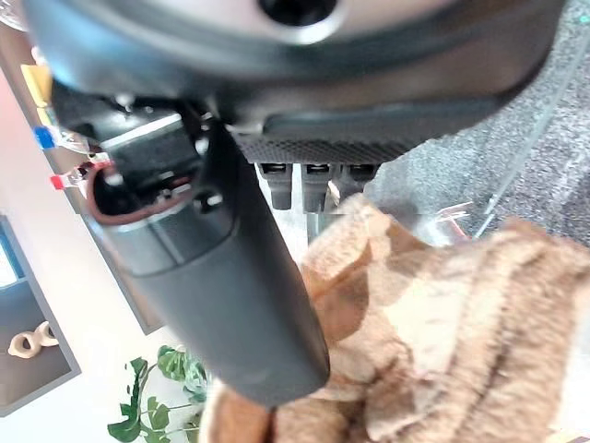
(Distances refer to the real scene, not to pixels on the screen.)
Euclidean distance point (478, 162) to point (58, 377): 176.7cm
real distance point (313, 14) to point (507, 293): 10.6cm
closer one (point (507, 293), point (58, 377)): Point (507, 293)
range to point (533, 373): 9.1cm
